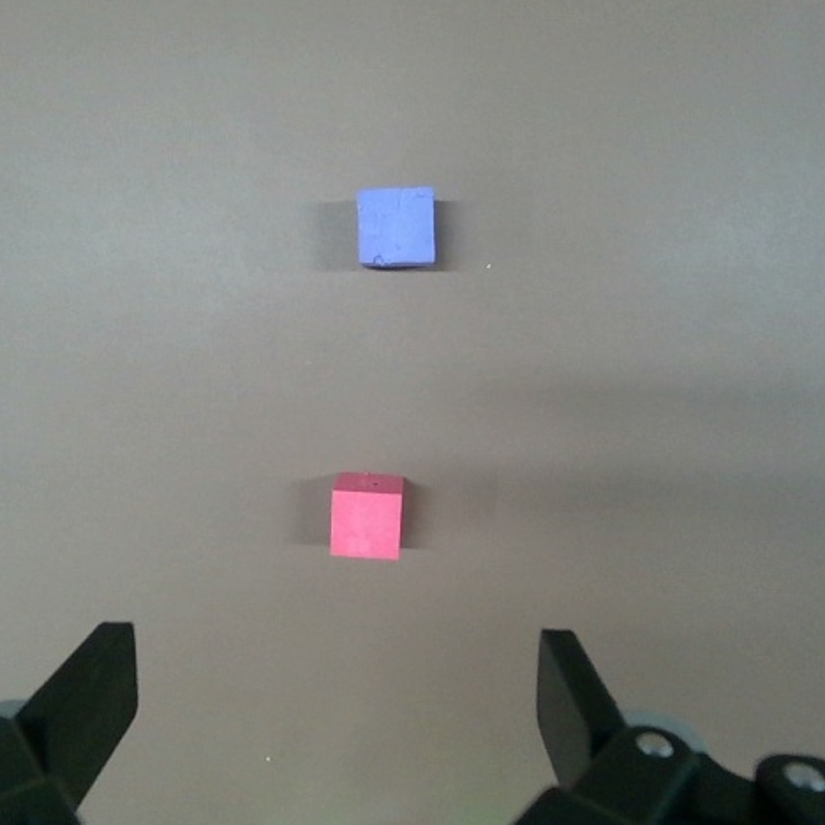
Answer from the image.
Give a pixel on the red-pink cube, and its distance along the optical axis in millimeters.
(365, 515), 589 mm
Locate the purple cube and estimate the distance from the camera (millimeters).
(395, 226), 545 mm
